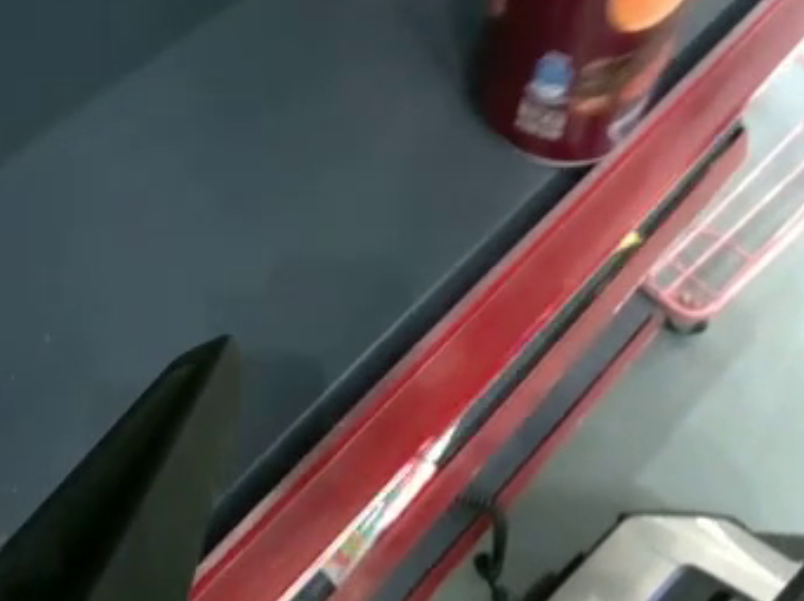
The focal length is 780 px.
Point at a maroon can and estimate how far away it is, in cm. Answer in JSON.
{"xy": [578, 34], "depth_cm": 22.7}
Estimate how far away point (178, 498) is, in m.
0.100
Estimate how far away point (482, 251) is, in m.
0.272
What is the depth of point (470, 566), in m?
1.161
